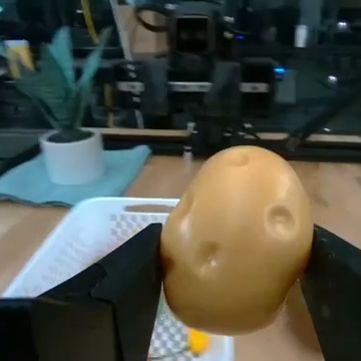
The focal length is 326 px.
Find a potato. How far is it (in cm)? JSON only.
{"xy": [237, 237], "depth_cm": 8.1}
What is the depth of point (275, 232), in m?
0.082
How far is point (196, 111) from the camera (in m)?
0.389
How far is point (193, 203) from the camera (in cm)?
8.9
